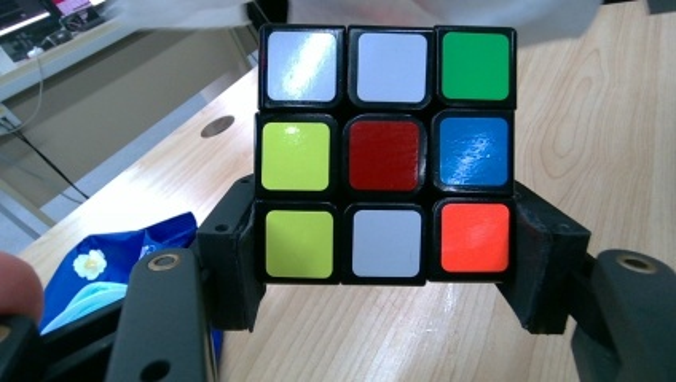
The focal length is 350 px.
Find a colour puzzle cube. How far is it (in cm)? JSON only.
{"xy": [383, 207], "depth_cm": 8.1}
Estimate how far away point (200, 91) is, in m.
1.682
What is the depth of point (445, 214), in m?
0.080
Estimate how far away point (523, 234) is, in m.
0.078
